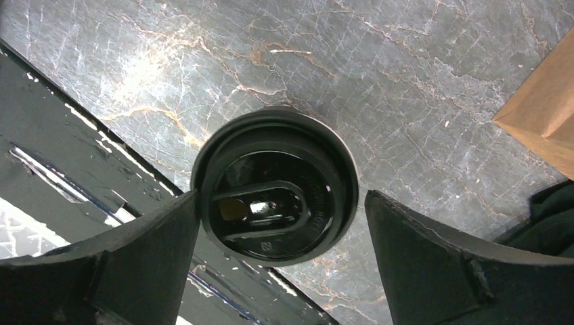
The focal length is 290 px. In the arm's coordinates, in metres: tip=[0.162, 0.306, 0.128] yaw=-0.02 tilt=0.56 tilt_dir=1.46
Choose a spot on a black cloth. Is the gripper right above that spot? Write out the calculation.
Black cloth: pixel (545, 238)
Where the gripper would land: (282, 196)
Gap right in the image ≈ 0.272 m
Gap up in the image ≈ -0.106 m
Image right, in the arm's axes = (cos(yaw), sin(yaw)) = (cos(-0.02), sin(-0.02)) = (1.000, -0.020)
Image up, in the arm's axes = (-sin(yaw), cos(yaw)) = (0.020, 1.000)
Move = gap right · image right + gap up · image up = 0.272 · (1.000, -0.020) + (-0.106) · (0.020, 1.000) = (0.270, -0.111) m
Goal = tip + move = (0.162, 0.306) + (0.270, -0.111) = (0.432, 0.195) m
Length of the move = √(0.270² + (-0.111)²) = 0.292 m
Lined up (within 0.02 m)? 0.292 ≥ 0.02, so no
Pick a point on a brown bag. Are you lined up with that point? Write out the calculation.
Brown bag: pixel (535, 116)
Where the gripper would land: (282, 196)
Gap right in the image ≈ 0.204 m
Gap up in the image ≈ 0.024 m
Image right, in the arm's axes = (cos(yaw), sin(yaw)) = (cos(-0.02), sin(-0.02)) = (1.000, -0.020)
Image up, in the arm's axes = (-sin(yaw), cos(yaw)) = (0.020, 1.000)
Move = gap right · image right + gap up · image up = 0.204 · (1.000, -0.020) + 0.024 · (0.020, 1.000) = (0.204, 0.020) m
Goal = tip + move = (0.162, 0.306) + (0.204, 0.020) = (0.366, 0.326) m
Length of the move = √(0.204² + 0.020²) = 0.205 m
Lined up (within 0.02 m)? 0.205 ≥ 0.02, so no
